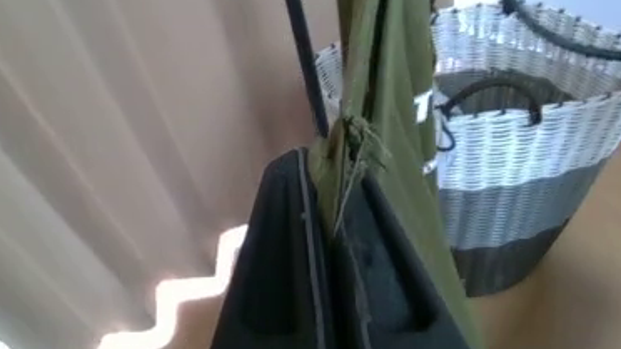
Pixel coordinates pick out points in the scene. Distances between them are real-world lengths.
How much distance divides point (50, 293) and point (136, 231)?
0.189 m

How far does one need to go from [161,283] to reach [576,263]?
2.757ft

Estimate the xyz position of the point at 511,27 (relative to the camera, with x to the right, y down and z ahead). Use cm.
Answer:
(35.5, -26.2, 100.3)

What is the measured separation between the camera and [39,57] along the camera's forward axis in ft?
2.521

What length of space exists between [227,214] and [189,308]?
22.2 cm

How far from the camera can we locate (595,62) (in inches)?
38.27

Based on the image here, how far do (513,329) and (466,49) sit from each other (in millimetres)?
526

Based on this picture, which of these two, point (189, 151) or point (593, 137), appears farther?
point (189, 151)

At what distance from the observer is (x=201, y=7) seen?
920mm

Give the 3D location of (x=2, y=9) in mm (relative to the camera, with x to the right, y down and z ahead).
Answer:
(-417, -223, 708)

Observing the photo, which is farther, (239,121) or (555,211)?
(239,121)

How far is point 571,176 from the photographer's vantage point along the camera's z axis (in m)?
0.845

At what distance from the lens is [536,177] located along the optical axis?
0.833m

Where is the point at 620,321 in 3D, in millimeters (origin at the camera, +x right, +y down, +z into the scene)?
(543, 260, 985)

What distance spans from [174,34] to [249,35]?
160 millimetres

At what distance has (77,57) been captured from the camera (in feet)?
2.632

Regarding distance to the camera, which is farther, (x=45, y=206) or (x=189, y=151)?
(x=189, y=151)

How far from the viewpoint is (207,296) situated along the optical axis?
1189 mm

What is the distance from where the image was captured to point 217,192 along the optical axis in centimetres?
115.5

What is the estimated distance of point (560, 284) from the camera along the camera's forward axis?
1.052 meters

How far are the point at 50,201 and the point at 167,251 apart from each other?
304 millimetres
